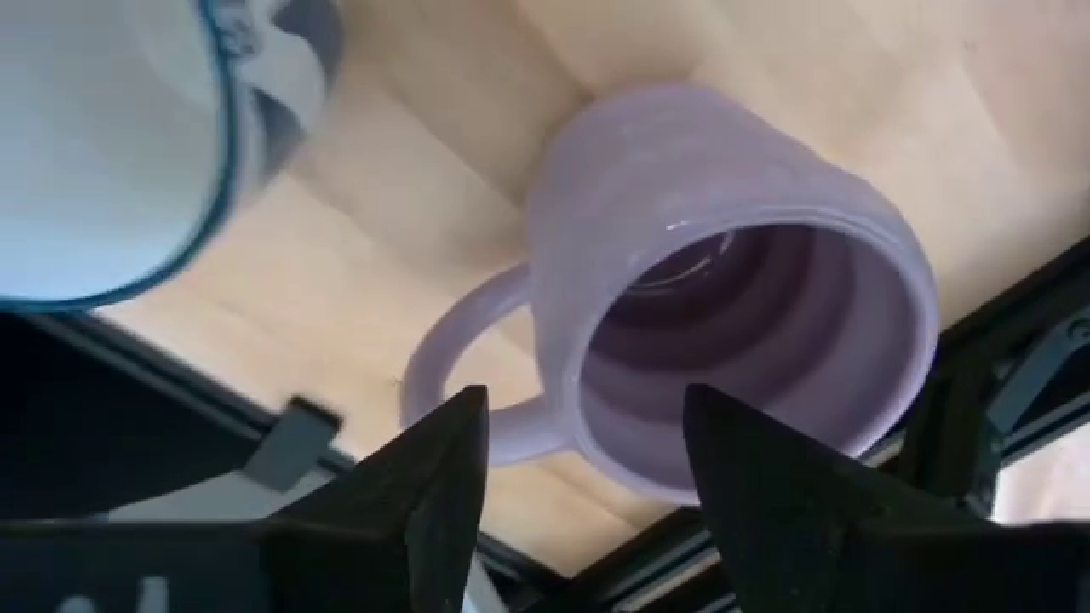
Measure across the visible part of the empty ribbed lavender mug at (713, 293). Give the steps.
Real size ~ 8.3 cm
Endpoints: (606, 472), (802, 147)
Size in pixels = sqrt((802 - 606)**2 + (472 - 147)**2) = 380 px
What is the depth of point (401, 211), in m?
0.203
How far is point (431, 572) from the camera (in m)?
0.069
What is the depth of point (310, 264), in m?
0.213
